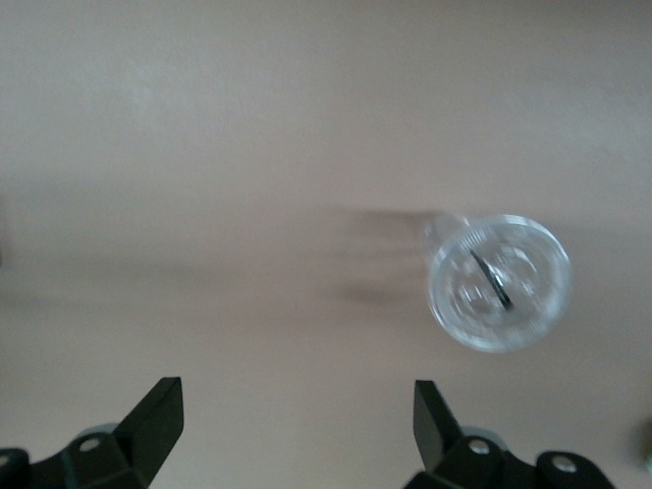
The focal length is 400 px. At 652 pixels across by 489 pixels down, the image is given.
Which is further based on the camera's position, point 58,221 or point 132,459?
point 58,221

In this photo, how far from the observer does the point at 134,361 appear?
1.511ft

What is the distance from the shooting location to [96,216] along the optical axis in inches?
16.48

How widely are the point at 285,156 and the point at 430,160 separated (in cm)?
14.6

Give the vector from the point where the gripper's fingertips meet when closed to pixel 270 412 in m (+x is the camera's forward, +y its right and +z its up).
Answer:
(0.309, -0.059, -0.140)

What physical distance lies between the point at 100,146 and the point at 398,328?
0.370 metres

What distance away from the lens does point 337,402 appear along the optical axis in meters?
0.467

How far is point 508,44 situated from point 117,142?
395 millimetres

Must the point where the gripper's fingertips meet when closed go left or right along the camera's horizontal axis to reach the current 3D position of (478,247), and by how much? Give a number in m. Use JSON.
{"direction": "right", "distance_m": 0.117}

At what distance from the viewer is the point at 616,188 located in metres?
0.398

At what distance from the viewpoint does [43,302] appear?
1.459 ft

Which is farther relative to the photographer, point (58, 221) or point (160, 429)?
point (58, 221)

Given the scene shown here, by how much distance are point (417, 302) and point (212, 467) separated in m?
0.334

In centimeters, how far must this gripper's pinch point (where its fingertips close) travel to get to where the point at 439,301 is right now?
15.8

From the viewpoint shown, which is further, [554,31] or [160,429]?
[554,31]

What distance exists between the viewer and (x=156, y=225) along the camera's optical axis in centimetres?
41.9

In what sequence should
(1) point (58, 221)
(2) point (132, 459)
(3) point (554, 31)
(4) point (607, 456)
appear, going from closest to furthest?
(2) point (132, 459), (3) point (554, 31), (1) point (58, 221), (4) point (607, 456)

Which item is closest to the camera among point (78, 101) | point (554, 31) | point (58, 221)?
point (554, 31)

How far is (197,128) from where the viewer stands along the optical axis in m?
0.394

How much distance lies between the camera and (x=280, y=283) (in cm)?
43.2

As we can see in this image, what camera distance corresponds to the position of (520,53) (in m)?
0.369

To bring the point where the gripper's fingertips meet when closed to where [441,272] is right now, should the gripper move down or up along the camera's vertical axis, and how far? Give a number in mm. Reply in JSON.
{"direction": "up", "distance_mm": 41}

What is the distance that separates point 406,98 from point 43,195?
0.391 m

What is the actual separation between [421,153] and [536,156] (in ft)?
0.379

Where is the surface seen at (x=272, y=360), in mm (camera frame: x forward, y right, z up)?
(456, -65, -132)

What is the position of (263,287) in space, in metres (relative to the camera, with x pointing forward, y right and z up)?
(0.434, -0.072, -0.046)

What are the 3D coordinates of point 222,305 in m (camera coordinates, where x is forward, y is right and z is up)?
(0.440, -0.118, -0.066)
